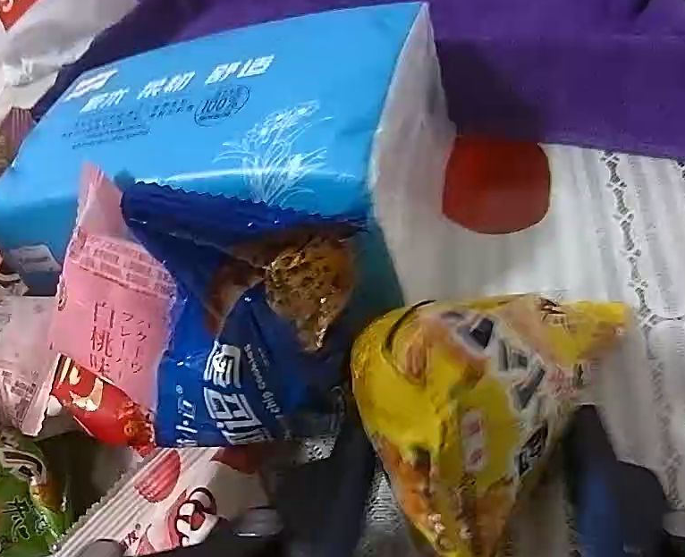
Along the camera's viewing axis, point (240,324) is eleven centimetres out.
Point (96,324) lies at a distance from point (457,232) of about eleven centimetres.
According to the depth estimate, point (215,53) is seventeen centimetres from the camera.
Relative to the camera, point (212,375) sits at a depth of eleven centimetres.
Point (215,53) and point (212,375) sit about eleven centimetres from each other.
